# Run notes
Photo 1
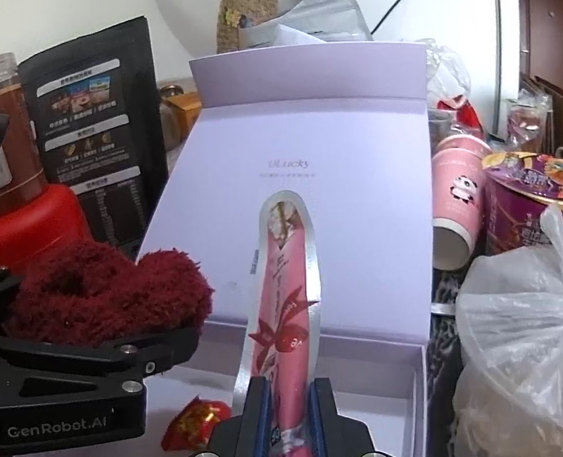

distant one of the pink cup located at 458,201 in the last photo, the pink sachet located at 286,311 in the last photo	pink cup
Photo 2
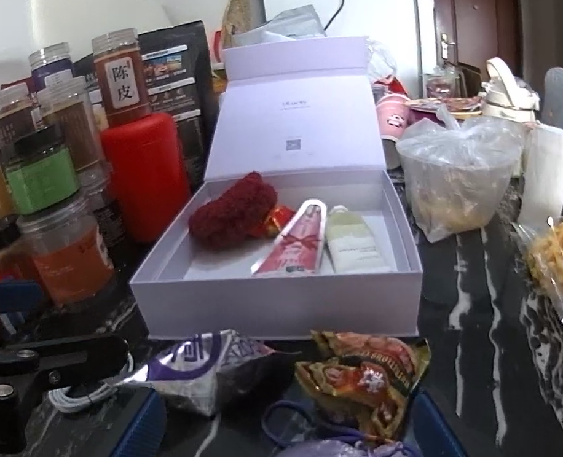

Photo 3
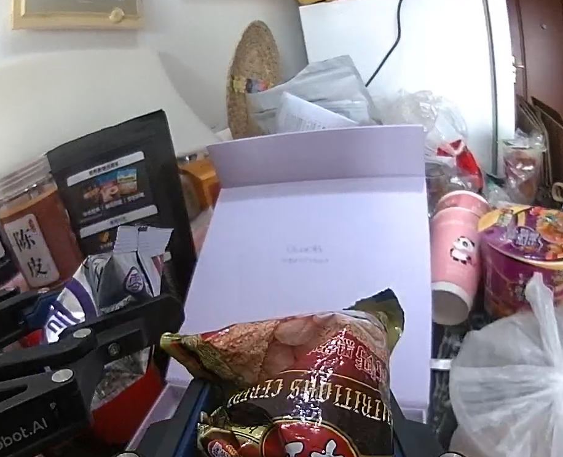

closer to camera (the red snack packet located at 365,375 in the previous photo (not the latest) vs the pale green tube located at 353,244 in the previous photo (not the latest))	red snack packet
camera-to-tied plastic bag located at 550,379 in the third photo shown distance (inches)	7.2
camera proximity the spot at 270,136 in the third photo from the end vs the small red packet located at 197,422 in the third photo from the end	small red packet located at 197,422 in the third photo from the end
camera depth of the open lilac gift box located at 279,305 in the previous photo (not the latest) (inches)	10.6
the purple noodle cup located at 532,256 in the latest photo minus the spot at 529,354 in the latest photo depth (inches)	4.1
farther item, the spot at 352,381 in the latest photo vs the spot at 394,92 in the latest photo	spot at 394,92 in the latest photo
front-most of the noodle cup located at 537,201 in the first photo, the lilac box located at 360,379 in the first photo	lilac box
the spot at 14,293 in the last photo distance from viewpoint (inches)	6.3
